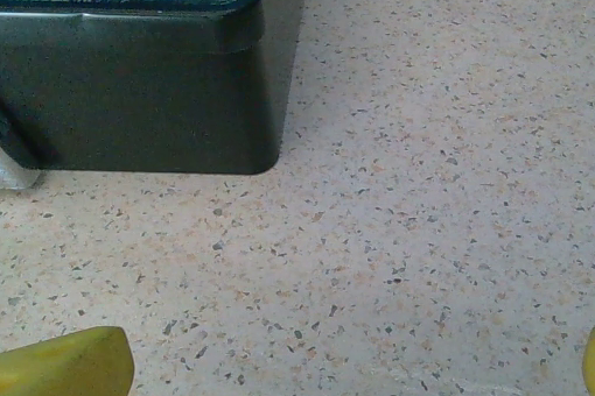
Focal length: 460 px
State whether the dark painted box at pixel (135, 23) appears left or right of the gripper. left
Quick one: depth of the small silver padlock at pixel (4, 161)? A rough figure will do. approx. 190 mm
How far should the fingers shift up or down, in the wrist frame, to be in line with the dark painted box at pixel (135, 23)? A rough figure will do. up by 53 mm
